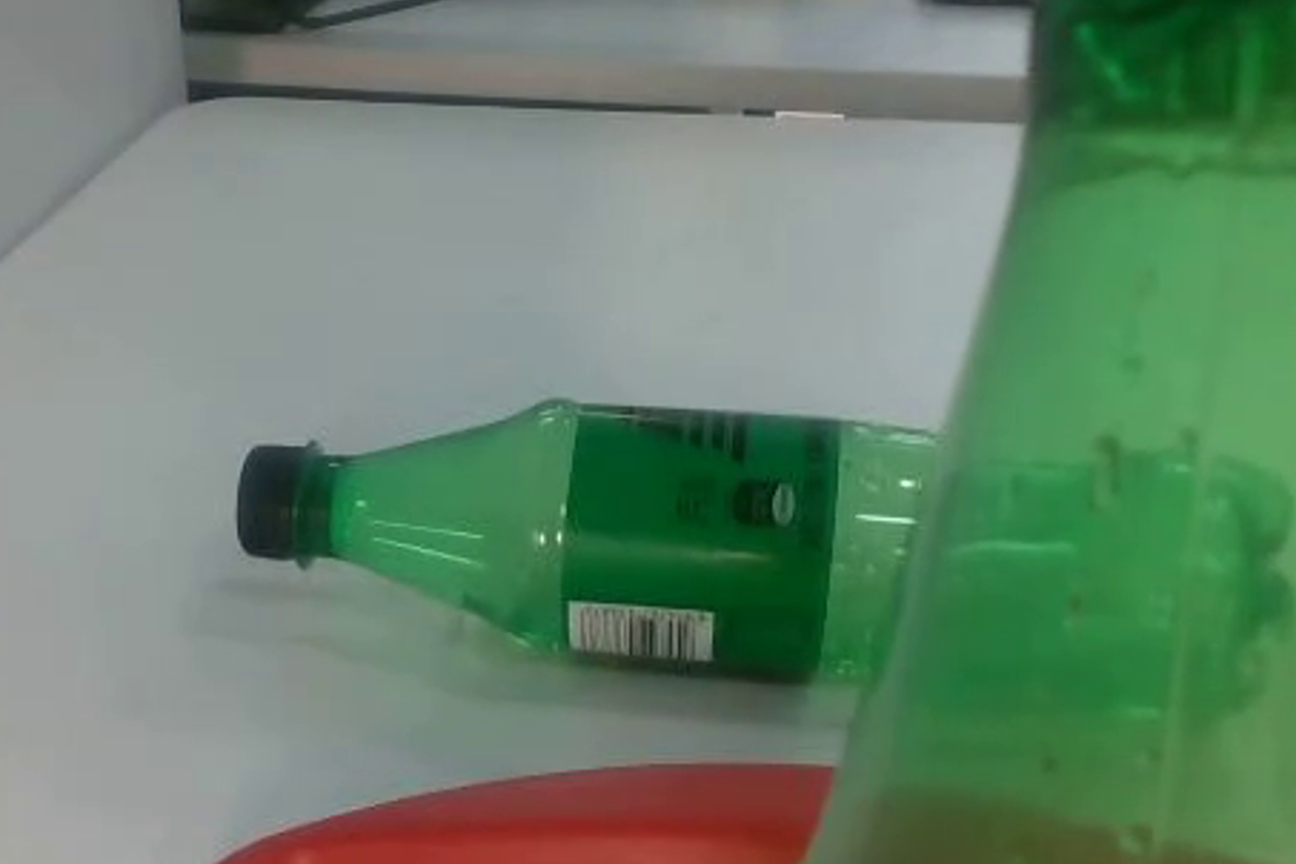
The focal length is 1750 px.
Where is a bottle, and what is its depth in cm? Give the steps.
Position in the image: (728, 542)
Edge pixels: (570, 651), (591, 408)
Span in pixels = √((591 − 570)² + (651 − 408)²) = 244 px
Physical span ≈ 5.7 cm
Depth = focal length × physical span ÷ span in pixels = 1750 × 5.7 ÷ 244 = 40.9 cm
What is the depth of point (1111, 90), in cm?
8.0
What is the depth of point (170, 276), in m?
0.660
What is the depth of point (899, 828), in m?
0.086
